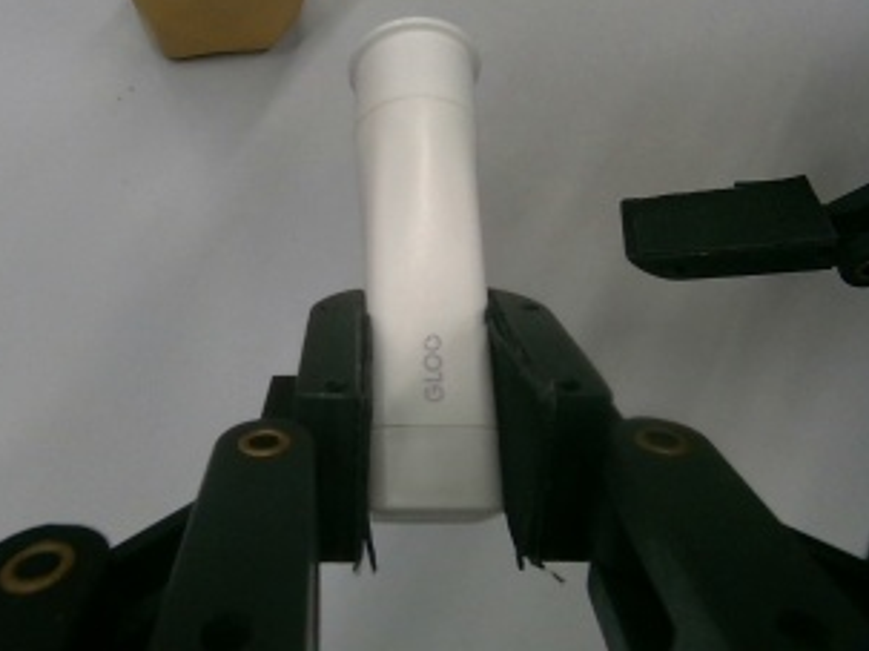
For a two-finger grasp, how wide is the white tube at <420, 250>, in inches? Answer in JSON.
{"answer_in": 0.6}
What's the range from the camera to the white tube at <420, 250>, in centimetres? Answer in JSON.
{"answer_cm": 8.7}
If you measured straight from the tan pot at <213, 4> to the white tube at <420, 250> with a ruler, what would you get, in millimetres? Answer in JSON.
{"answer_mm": 175}
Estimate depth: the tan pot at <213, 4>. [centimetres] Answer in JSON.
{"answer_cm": 21.8}
